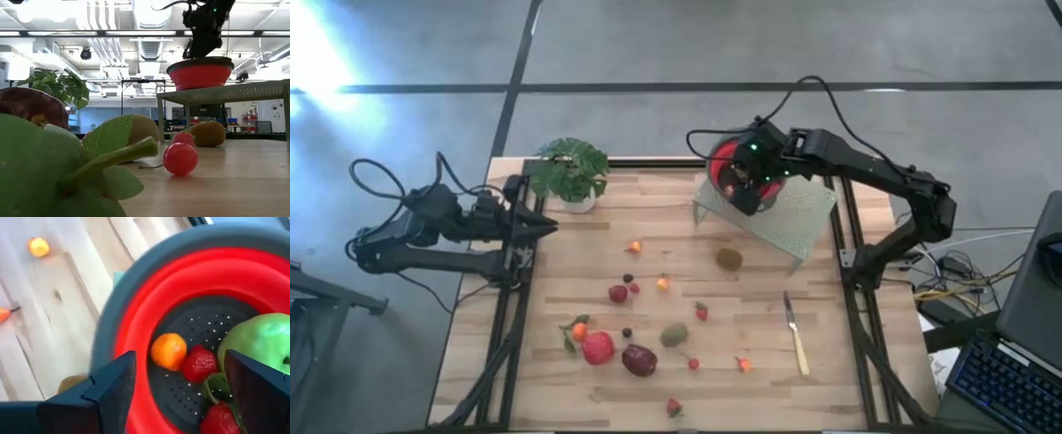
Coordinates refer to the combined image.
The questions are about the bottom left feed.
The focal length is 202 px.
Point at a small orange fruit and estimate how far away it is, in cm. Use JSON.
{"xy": [168, 351], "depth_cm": 16.9}
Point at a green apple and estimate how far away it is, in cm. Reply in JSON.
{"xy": [275, 349], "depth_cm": 13.3}
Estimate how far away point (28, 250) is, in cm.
34.1
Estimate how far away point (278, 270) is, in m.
0.163
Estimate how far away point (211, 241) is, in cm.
14.1
